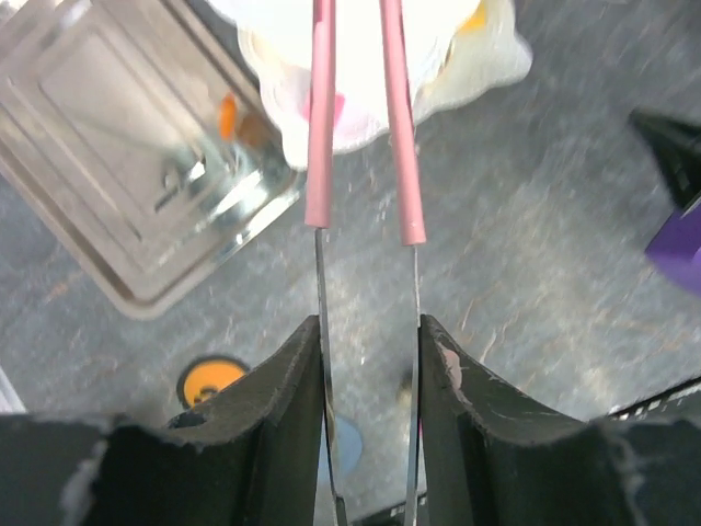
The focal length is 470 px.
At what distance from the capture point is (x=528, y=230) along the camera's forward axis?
1.516 feet

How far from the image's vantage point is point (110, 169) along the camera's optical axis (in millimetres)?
503

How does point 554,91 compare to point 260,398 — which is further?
point 554,91

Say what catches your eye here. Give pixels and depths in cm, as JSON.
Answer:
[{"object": "rectangular silver metal tray", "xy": [47, 111], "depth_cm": 50.4}]

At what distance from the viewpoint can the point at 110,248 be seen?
513 millimetres

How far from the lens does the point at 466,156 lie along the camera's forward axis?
46.1cm

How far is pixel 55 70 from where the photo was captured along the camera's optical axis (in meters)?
0.50

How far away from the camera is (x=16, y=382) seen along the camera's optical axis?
0.55 metres

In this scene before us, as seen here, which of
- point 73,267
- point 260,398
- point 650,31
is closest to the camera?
point 260,398

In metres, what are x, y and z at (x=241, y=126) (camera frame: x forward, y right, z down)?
(0.482, -0.109, -0.137)

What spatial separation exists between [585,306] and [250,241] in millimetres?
348

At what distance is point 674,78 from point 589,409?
0.34m

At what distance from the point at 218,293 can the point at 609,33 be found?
463 millimetres

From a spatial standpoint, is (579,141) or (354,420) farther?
(354,420)

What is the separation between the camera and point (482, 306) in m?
0.48

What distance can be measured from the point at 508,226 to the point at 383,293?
0.14 metres

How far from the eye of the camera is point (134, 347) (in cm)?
52.5

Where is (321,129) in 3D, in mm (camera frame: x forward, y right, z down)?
(142, -9, -40)
